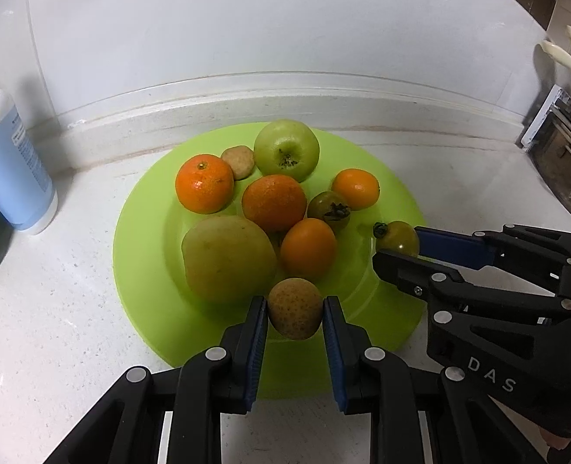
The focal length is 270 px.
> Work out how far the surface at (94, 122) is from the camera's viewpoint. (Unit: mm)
194 mm.
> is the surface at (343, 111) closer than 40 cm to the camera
Yes.
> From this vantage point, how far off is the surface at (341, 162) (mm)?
225 mm.
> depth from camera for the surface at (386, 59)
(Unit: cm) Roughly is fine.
23 cm.
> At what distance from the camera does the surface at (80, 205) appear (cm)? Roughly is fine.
19 cm.
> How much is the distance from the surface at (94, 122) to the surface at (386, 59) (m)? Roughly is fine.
0.31 m.
